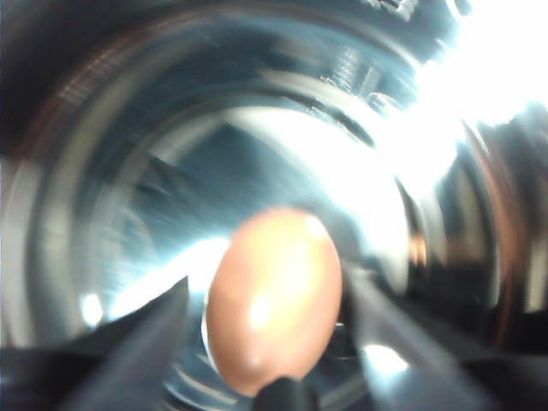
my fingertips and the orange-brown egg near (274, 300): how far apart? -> 9 mm
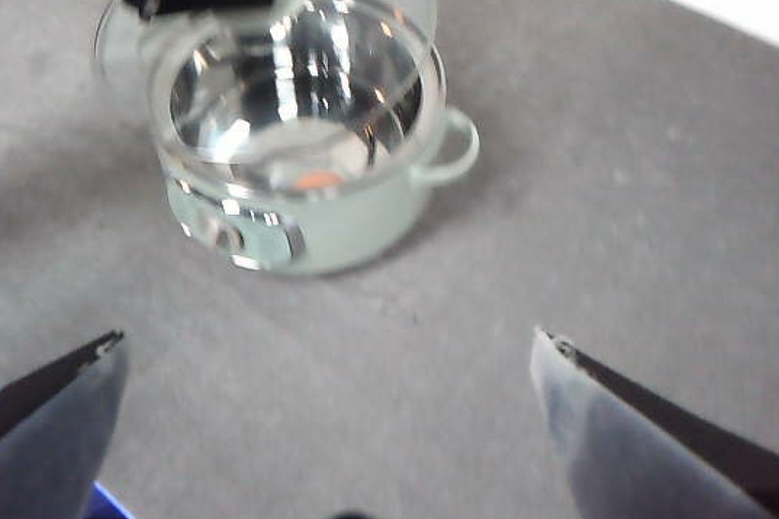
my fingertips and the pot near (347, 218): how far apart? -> 352 mm
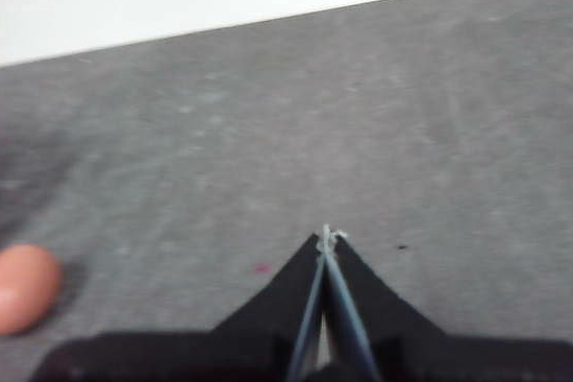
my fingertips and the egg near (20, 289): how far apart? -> 230 mm
